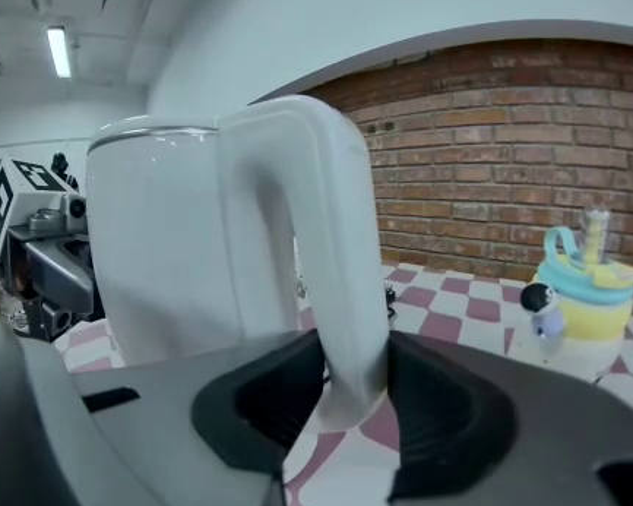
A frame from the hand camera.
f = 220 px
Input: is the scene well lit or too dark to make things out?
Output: well lit
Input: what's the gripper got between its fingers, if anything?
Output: It has the handle of a white pitcher or mug between its fingers.
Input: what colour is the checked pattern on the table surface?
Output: pinkish-purple and white
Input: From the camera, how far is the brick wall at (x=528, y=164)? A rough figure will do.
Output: Depth: 16 inches.
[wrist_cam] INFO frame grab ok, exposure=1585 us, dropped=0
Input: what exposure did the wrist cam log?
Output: 1585 us
